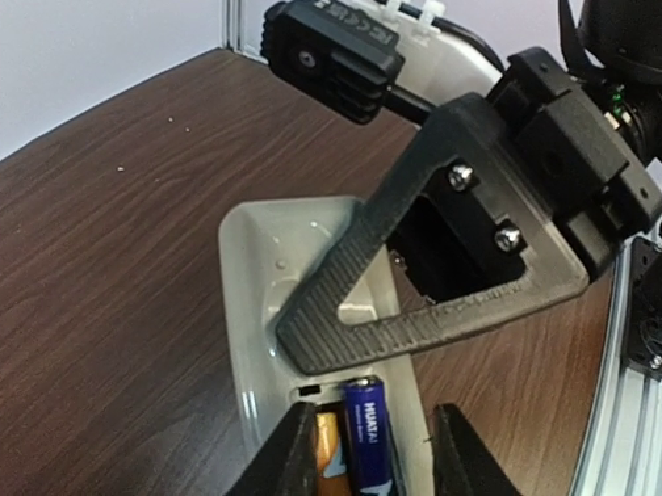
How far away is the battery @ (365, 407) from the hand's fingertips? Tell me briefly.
The distance from the fingertips to the battery @ (365, 407) is 0.2 inches.

